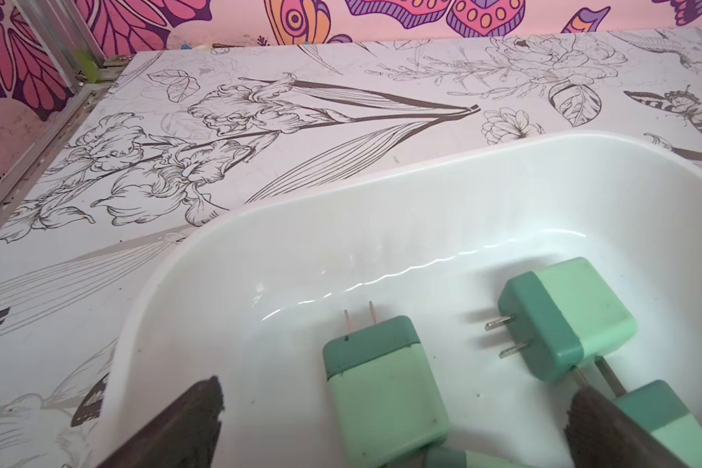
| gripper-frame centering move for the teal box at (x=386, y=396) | 4 millimeters left, 39 millimeters down |
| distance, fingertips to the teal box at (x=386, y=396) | 49 millimeters |
